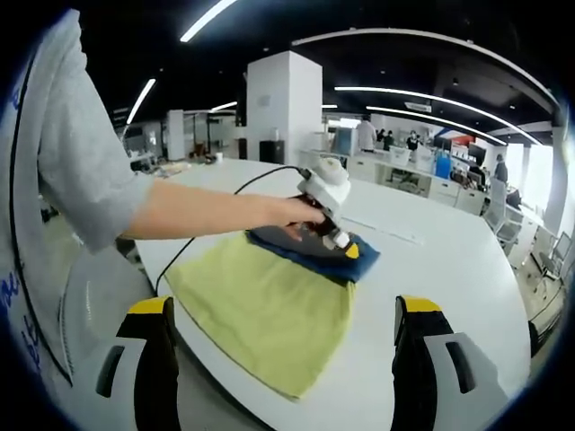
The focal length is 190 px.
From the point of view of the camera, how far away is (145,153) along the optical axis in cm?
438.5

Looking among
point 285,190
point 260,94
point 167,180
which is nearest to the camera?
point 285,190

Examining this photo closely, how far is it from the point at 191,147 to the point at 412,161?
22.077 feet

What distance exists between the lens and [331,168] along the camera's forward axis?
28.3 cm

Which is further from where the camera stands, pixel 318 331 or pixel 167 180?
pixel 167 180

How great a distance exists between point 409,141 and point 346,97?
245.4 cm

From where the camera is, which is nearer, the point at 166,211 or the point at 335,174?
the point at 166,211

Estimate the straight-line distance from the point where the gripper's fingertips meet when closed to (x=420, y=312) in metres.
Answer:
0.08

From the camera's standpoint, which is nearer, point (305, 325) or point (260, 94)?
point (305, 325)

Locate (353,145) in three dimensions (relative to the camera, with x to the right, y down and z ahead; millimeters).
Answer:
(916, -947, 2272)

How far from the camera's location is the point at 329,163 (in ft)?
0.94

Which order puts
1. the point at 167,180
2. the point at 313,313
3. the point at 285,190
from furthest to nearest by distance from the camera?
the point at 167,180 > the point at 285,190 > the point at 313,313

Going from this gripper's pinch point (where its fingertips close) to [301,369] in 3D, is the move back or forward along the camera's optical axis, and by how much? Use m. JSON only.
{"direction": "forward", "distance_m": 0.065}

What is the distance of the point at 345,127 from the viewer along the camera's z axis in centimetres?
227.2

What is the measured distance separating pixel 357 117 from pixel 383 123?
0.94m

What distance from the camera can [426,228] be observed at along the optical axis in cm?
55.4

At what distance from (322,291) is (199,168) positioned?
4.727 feet

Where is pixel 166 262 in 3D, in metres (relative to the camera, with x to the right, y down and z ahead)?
(-0.283, 0.111, 0.388)

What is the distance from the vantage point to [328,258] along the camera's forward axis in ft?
1.37

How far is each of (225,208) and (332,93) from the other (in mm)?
6254

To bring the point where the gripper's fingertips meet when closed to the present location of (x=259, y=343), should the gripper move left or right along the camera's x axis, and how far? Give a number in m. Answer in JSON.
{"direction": "left", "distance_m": 0.047}

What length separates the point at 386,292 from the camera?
0.32 metres

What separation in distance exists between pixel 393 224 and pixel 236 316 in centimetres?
56.8

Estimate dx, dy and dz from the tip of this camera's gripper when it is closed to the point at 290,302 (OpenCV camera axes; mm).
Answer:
(0, 94, 183)

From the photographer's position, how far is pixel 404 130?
16.027 ft

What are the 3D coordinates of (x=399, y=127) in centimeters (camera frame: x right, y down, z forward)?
(383.6, -298.8, 498.1)

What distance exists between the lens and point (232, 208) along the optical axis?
0.24m
